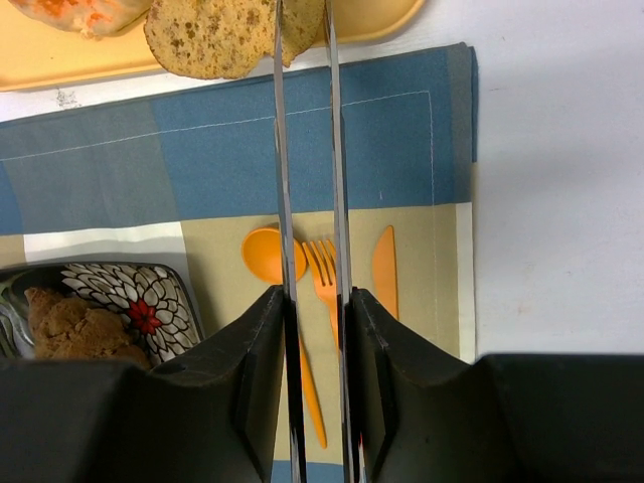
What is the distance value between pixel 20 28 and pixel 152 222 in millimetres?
147

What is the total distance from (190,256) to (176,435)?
248mm

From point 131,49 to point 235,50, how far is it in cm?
9.0

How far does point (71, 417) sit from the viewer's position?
31 mm

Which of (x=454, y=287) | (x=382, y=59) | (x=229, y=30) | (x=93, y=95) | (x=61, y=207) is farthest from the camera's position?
(x=61, y=207)

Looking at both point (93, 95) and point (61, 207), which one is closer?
point (93, 95)

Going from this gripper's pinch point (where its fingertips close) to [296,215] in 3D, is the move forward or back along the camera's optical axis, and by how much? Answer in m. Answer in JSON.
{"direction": "forward", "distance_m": 0.097}

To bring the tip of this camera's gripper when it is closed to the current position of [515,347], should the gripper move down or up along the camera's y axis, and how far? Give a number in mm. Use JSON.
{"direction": "down", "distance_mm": 45}

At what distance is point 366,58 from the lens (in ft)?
0.69

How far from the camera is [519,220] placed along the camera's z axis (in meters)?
0.22

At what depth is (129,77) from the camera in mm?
246

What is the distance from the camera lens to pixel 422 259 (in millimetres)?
235

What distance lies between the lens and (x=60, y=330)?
0.879 ft

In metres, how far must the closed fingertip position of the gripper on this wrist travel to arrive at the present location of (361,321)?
0.04

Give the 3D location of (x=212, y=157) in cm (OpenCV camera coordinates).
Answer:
(-6.6, -5.1, 24.7)

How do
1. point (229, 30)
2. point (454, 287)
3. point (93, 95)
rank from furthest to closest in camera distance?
point (93, 95) → point (454, 287) → point (229, 30)

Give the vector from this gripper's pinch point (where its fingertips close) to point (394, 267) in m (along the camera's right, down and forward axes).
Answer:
(0.046, -0.004, 0.092)

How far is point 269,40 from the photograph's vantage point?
0.19 meters

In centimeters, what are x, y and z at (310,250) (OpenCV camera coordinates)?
(-0.5, 0.6, 24.8)

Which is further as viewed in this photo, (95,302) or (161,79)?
(95,302)

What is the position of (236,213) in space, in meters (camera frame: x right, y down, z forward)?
(-0.052, -0.017, 0.255)

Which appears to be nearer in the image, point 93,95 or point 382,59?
point 382,59

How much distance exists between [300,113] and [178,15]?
0.08 meters

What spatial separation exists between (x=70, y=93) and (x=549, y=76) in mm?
287

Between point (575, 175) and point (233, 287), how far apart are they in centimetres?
21.4

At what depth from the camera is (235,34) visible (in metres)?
0.19

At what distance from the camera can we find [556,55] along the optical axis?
0.627 feet
